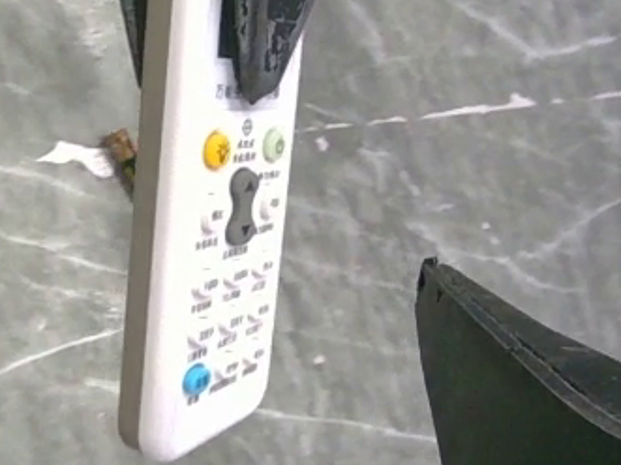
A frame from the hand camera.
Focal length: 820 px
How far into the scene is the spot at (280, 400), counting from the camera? roughly 0.395 meters
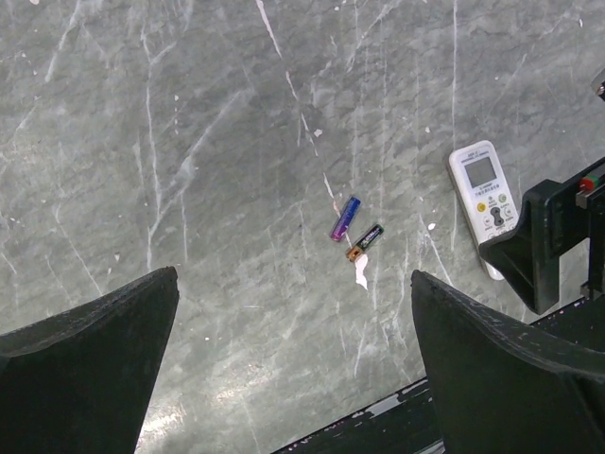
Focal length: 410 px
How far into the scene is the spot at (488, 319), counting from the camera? roughly 0.095 meters
